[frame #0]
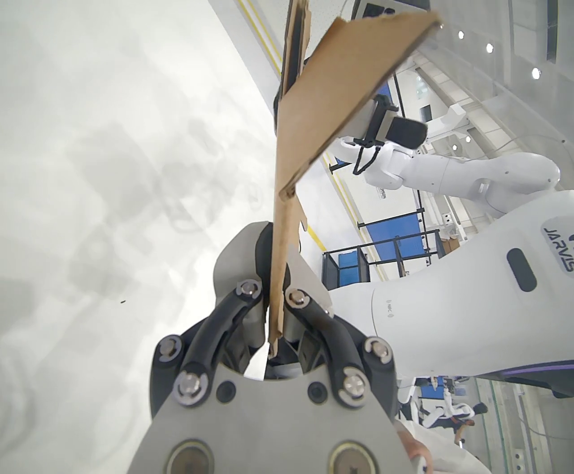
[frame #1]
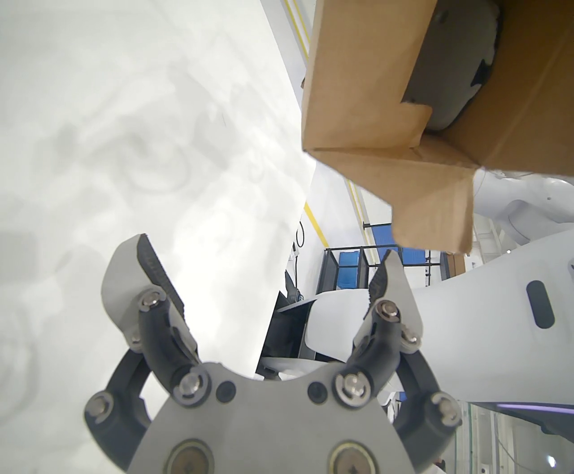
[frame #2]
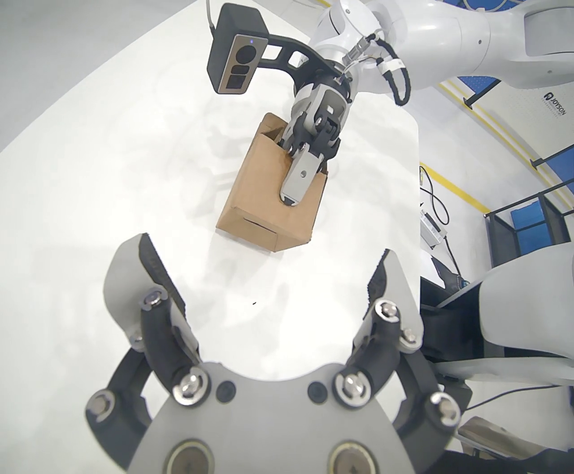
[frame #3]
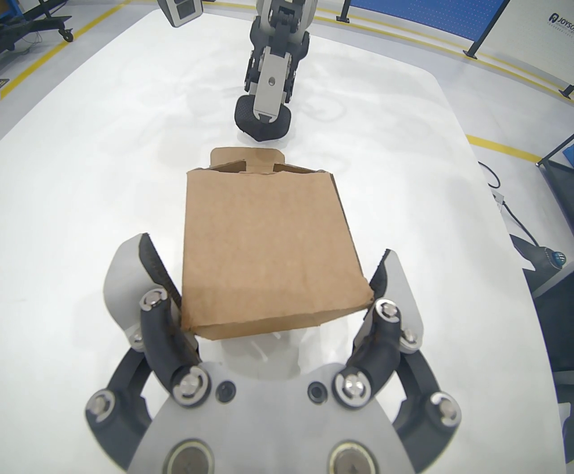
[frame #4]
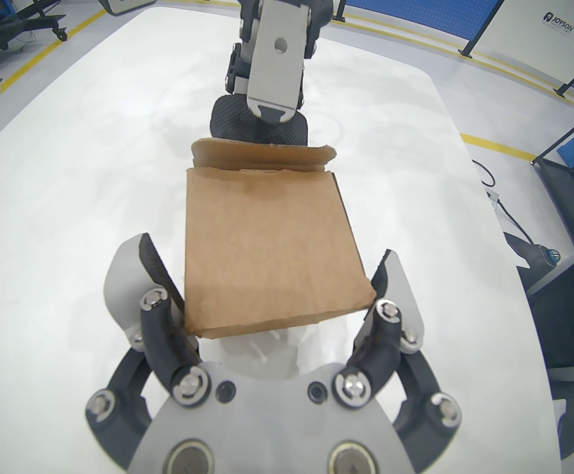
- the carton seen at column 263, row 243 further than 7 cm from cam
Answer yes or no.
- Yes
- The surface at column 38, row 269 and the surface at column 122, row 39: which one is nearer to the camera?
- The surface at column 38, row 269
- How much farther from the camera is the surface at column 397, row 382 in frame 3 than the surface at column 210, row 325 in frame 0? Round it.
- 8 cm
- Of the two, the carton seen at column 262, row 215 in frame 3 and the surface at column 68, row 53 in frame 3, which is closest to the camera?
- The carton seen at column 262, row 215 in frame 3
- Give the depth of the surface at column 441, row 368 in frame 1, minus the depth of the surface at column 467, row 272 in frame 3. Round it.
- 14 cm
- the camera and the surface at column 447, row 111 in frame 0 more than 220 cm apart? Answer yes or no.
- Yes
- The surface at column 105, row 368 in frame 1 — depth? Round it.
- 18 cm
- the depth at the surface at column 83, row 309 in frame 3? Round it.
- 14 cm
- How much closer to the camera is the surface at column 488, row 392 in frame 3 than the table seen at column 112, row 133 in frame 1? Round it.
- 4 cm
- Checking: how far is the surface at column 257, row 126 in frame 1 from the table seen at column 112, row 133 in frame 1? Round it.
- 28 cm
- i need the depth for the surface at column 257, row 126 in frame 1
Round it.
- 41 cm
